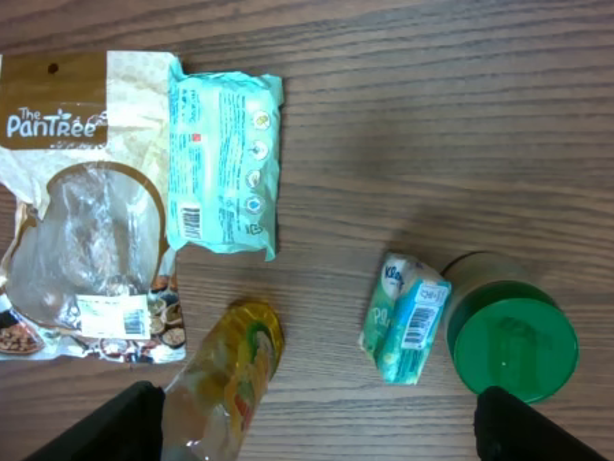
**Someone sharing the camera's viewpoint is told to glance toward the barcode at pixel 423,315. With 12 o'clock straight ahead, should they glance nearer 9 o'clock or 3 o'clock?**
3 o'clock

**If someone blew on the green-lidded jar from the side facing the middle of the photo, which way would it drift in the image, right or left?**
right

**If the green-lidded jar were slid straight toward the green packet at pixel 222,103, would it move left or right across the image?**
left

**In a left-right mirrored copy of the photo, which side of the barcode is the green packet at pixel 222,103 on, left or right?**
right

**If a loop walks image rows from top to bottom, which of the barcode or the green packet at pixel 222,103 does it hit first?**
the green packet

